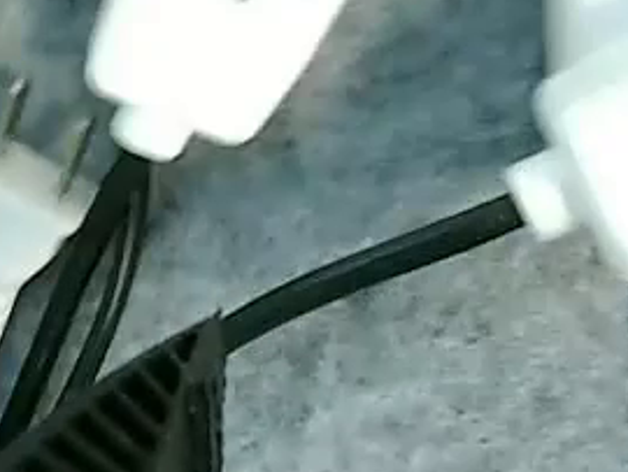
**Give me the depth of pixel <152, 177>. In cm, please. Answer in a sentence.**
Pixel <152, 177> sits 20.2 centimeters from the camera.

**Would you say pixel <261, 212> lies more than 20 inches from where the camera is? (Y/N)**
N

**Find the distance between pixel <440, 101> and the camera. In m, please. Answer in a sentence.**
Along the camera's viewing axis, pixel <440, 101> is 0.186 meters out.

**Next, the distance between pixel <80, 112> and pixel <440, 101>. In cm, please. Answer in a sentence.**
The distance from pixel <80, 112> to pixel <440, 101> is 7.0 centimeters.

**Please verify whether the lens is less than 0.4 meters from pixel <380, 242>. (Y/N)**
Y

